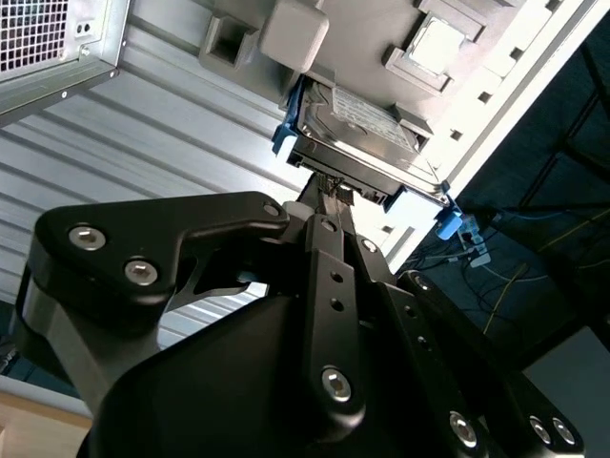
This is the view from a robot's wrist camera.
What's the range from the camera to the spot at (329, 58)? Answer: approximately 31.4 centimetres
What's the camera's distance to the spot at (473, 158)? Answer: approximately 36.2 centimetres
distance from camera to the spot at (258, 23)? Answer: approximately 30.3 centimetres
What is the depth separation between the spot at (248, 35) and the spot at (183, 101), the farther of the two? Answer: approximately 6.9 centimetres
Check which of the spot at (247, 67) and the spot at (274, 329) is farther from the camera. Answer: the spot at (247, 67)
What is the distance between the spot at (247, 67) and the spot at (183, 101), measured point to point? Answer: approximately 7.0 centimetres
